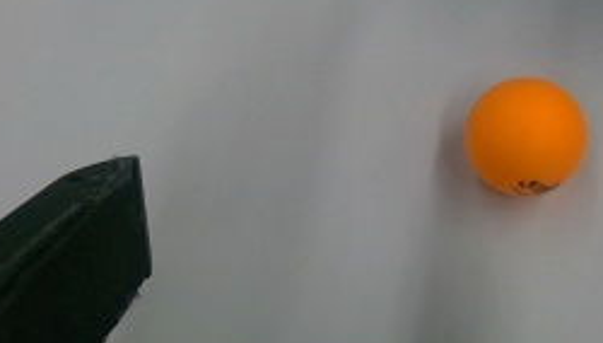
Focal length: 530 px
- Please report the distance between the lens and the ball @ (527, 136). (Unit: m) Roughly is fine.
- Looks like 0.16 m.
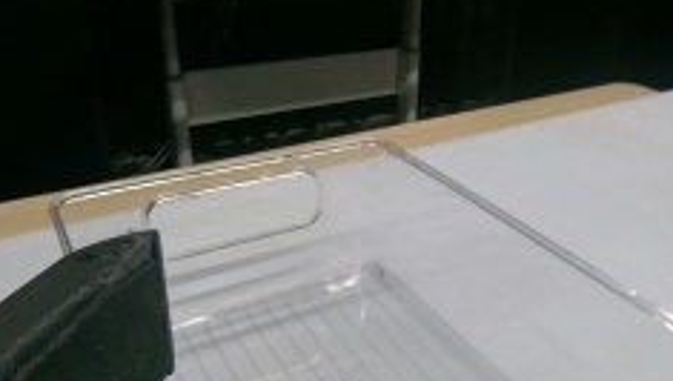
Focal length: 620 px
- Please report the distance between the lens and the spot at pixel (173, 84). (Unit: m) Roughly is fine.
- Looks like 1.71 m.
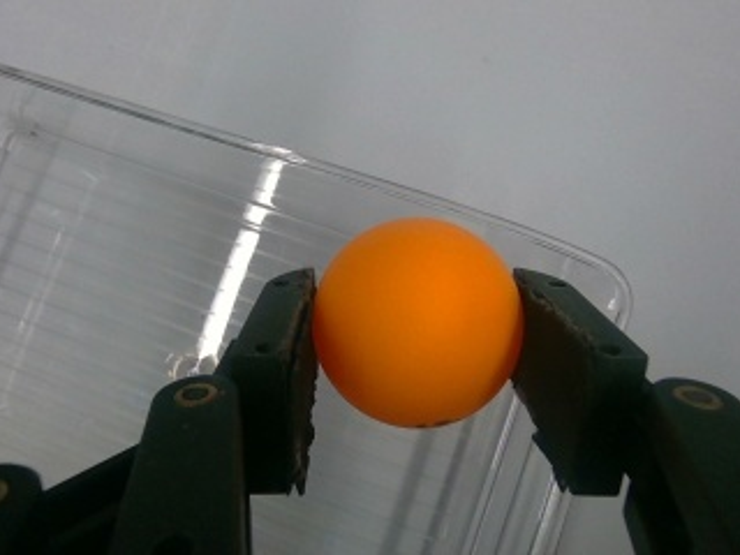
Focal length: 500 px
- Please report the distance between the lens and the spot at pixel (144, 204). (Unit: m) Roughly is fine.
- Looks like 0.22 m.
